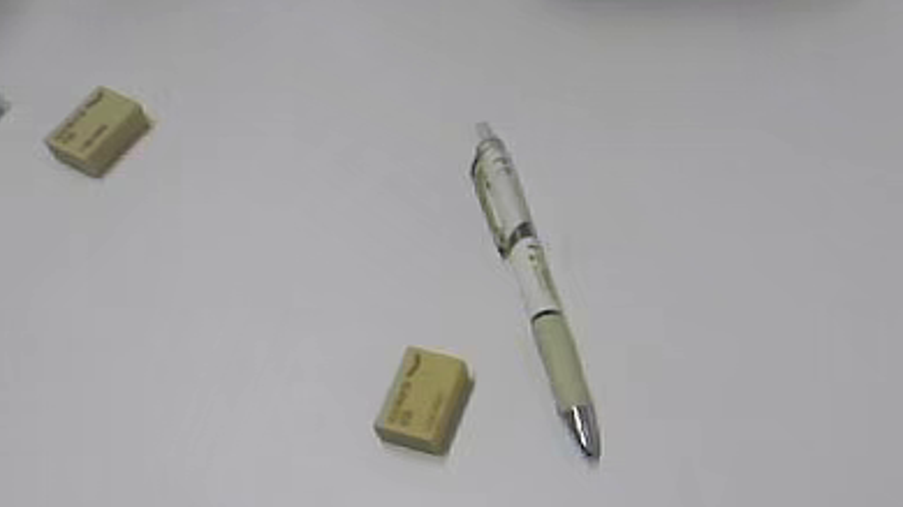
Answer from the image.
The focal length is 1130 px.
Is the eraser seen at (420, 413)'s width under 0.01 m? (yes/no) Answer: no
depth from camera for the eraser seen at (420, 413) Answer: 0.369 m
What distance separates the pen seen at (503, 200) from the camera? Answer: 0.416 m
